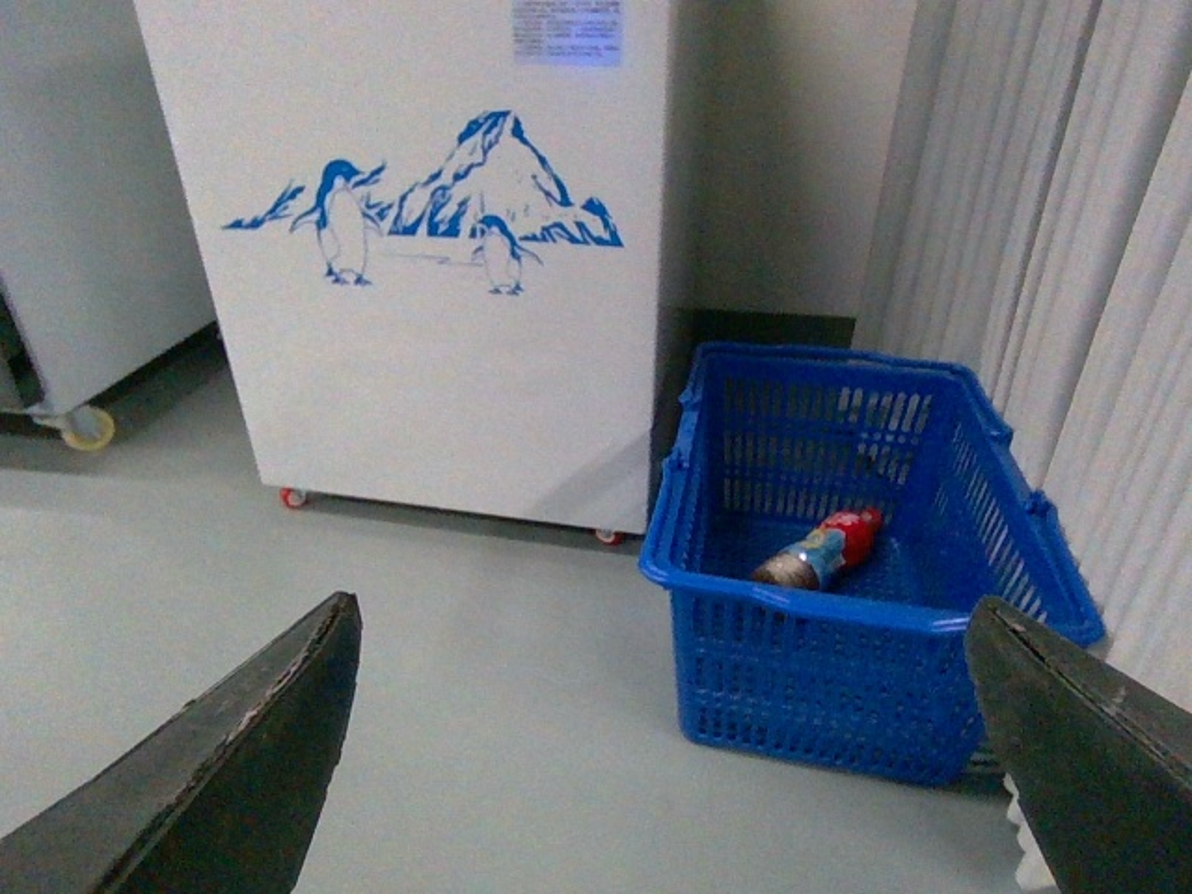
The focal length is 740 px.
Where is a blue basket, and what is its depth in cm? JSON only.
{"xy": [842, 677], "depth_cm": 60.3}
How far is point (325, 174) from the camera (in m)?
0.75
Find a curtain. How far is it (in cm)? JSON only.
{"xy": [1101, 280], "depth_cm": 53.9}
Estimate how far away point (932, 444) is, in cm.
85.4
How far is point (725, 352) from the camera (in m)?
0.87
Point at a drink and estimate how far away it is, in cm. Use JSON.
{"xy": [820, 552], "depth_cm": 84.6}
